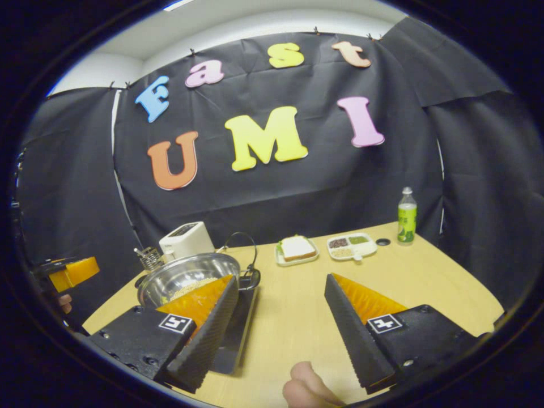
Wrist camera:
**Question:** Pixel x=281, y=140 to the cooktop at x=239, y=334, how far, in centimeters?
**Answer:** 84.6 cm.

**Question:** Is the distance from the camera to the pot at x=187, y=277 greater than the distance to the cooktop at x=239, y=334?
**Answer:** Yes.

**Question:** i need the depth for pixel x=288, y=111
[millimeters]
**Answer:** 790 mm.

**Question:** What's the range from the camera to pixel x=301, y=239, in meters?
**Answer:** 0.660 m.

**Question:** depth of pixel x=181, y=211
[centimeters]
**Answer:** 86.4 cm.

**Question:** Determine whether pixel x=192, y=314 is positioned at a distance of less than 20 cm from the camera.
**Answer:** Yes.

